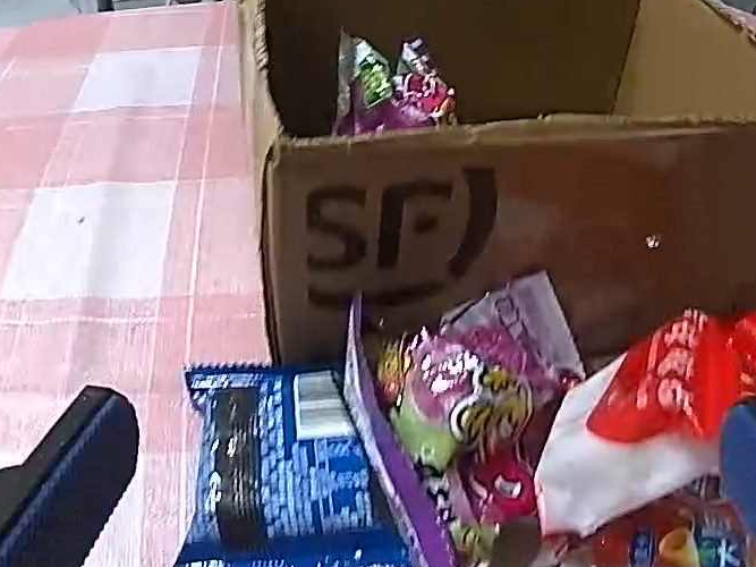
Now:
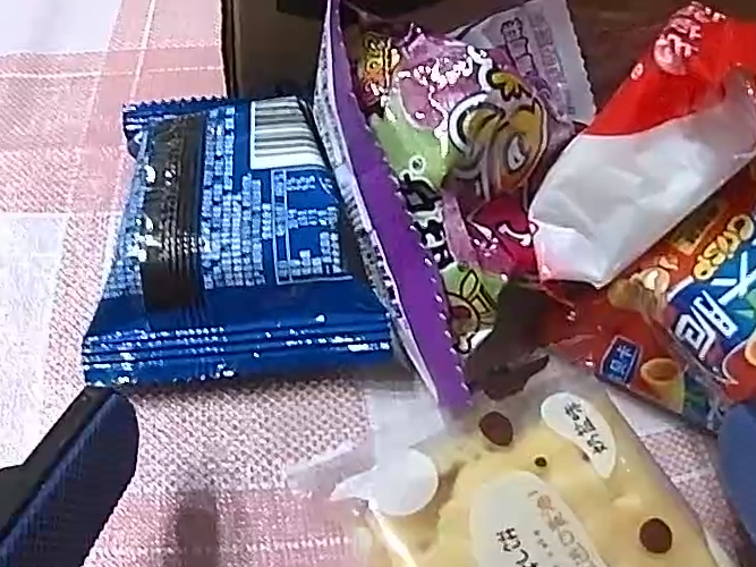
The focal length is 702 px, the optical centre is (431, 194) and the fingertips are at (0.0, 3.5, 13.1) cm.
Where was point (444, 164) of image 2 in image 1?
[448, 451]
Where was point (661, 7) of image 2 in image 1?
[637, 265]
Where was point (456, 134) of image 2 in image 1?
[456, 427]
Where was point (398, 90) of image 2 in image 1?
[410, 390]
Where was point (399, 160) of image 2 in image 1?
[413, 447]
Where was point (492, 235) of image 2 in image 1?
[488, 493]
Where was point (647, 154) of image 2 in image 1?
[635, 455]
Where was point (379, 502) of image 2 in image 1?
out of view
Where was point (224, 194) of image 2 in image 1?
[279, 461]
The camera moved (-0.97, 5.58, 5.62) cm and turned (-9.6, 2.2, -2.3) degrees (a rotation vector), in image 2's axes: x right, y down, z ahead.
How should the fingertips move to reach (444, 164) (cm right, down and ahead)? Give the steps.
Match in image 1: (448, 451)
Lens distortion: too large to triangulate
Depth by eye ~ 19.3 cm
Right of the camera = (x - centre x) * depth / focal length = (444 - 431) * 19.3 / 702 = 0.4 cm
Down from the camera = (y - centre y) * depth / focal length = (164 - 194) * 19.3 / 702 = -0.8 cm
Offset = (right, down, depth) - fingertips = (0.4, -0.8, 19.3) - (0.0, 3.5, 13.1) = (0.4, -4.3, 6.2) cm
Between the fingers? no
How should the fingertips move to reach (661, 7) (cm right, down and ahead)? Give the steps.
Match in image 1: (637, 265)
Lens distortion: too large to triangulate
Depth by eye ~ 25.6 cm
Right of the camera ~ 9.0 cm
Down from the camera ~ -7.3 cm
Offset = (right, down, depth) - fingertips = (9.0, -7.3, 25.6) - (0.0, 3.5, 13.1) = (9.0, -10.8, 12.5) cm
Between the fingers? no
